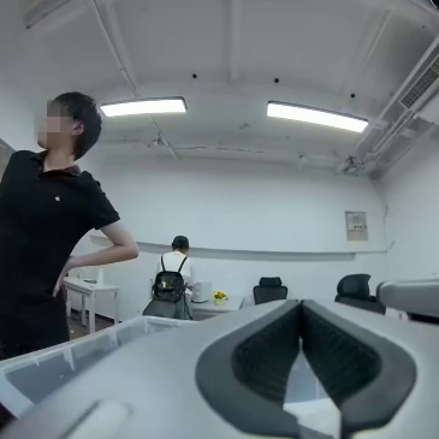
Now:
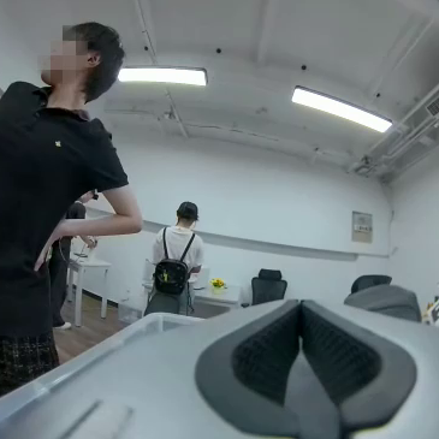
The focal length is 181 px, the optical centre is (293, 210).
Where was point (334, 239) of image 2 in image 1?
[330, 241]
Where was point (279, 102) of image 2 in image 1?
[259, 117]
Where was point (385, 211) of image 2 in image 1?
[378, 207]
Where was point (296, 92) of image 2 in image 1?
[270, 106]
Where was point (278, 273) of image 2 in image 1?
[278, 280]
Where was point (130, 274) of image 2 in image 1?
[138, 296]
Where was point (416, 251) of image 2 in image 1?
[412, 244]
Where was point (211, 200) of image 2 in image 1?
[206, 217]
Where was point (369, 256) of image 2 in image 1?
[367, 254]
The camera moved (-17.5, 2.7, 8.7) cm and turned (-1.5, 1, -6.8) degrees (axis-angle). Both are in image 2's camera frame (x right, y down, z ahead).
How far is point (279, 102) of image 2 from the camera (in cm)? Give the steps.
Match in image 1: (259, 117)
Lens distortion: too large to triangulate
Depth ≈ 231.5 cm
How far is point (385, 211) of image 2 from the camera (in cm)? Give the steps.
Match in image 1: (378, 207)
Lens distortion: too large to triangulate
Depth ≈ 326.2 cm
